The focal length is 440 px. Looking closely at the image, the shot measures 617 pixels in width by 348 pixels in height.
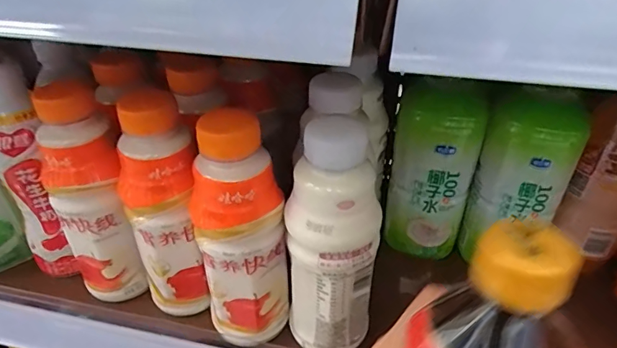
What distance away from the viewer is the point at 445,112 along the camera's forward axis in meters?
0.36

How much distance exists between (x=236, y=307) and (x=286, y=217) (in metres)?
0.09

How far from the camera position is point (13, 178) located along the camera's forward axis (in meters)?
0.36

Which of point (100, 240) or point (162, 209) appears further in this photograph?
point (100, 240)

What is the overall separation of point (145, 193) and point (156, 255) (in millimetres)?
57

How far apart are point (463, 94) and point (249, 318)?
0.24 m

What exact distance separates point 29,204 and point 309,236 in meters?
0.26

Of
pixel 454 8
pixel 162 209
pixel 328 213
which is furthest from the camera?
pixel 162 209

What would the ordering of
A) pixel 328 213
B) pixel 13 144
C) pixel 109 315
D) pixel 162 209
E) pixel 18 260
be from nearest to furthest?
1. pixel 328 213
2. pixel 162 209
3. pixel 13 144
4. pixel 109 315
5. pixel 18 260

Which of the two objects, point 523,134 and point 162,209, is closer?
point 162,209

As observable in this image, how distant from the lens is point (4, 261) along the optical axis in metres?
0.43

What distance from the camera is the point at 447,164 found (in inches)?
14.75

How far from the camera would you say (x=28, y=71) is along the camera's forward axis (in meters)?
0.42

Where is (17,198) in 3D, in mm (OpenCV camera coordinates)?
(-249, 21, 378)

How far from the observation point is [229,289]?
1.069 feet

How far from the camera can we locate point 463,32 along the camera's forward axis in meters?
0.16

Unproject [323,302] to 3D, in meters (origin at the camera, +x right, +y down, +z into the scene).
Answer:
(0.011, 0.092, 0.316)

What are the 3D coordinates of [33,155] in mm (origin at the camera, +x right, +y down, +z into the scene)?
(-221, -15, 355)

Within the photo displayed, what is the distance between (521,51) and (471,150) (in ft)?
0.72

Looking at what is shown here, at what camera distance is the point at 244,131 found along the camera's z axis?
0.27 meters

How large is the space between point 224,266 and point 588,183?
309mm

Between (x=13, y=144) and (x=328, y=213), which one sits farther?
(x=13, y=144)

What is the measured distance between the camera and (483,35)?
162 mm
